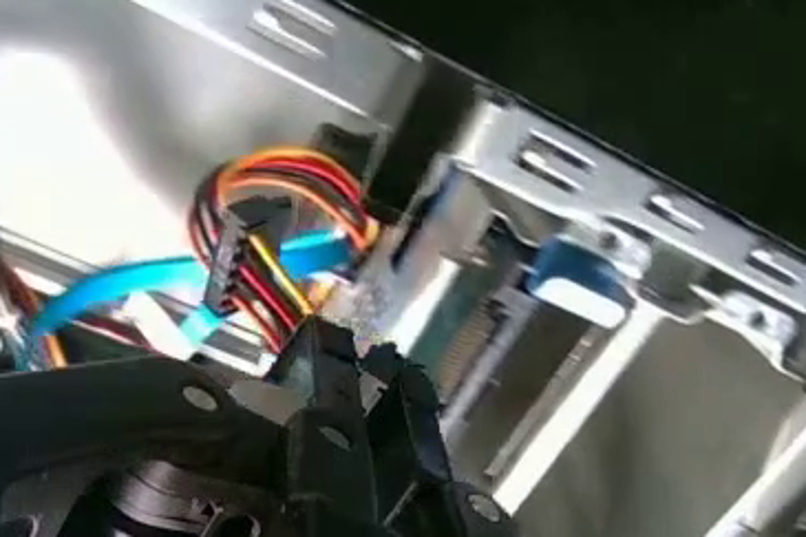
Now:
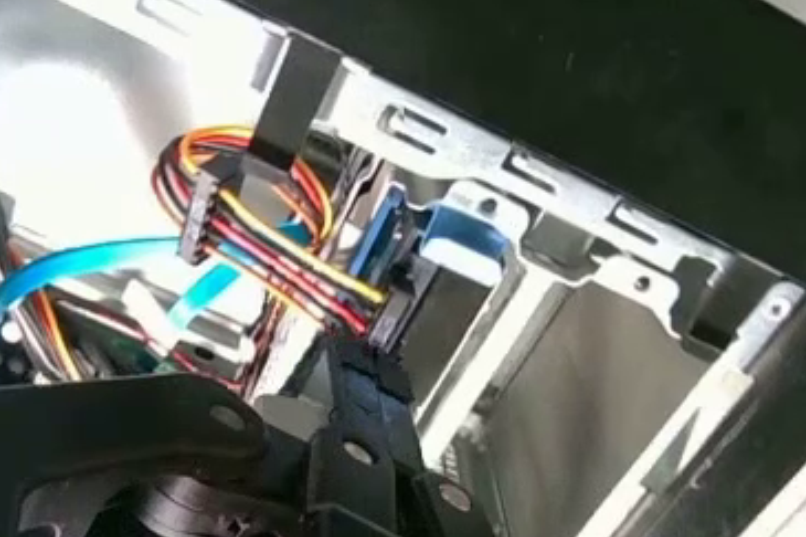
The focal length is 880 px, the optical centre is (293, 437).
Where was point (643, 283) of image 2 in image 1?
[757, 320]
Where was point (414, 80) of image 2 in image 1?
[566, 115]
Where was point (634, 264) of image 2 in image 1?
[758, 302]
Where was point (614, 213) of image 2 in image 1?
[754, 253]
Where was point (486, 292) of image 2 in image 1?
[588, 328]
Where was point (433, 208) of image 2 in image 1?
[548, 244]
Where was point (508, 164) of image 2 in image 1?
[650, 202]
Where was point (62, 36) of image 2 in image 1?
[40, 13]
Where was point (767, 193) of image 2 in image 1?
out of view
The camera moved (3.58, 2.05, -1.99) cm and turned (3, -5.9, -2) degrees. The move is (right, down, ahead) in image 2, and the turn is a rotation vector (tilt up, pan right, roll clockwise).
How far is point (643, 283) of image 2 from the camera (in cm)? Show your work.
In image 1: (757, 320)
Lens distortion: small
Without the rotation = (757, 320) rotated by (-3, 5.9, 2) degrees = (880, 380)
Shift in x = 880 - 643 = 237 px
Pixels from centre = 880 - 293 = 587 px
Depth = (focal length * move right - pixels from centre * move ahead) / shift = (880 * 3.58 - 587 * (-1.99)) / 237 = (3150.4 - (-1168.13)) / 237 = 4318.53 / 237 = 18.2 cm
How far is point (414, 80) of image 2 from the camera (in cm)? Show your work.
In image 1: (566, 115)
Lens distortion: small
Without the rotation = (566, 115) rotated by (-3, 5.9, 2) degrees = (674, 166)
Shift in x = 674 - 414 = 260 px
Pixels from centre = 674 - 293 = 381 px
Depth = (focal length * move right - pixels from centre * move ahead) / shift = (880 * 3.58 - 381 * (-1.99)) / 260 = (3150.4 - (-758.19)) / 260 = 3908.59 / 260 = 15.0 cm
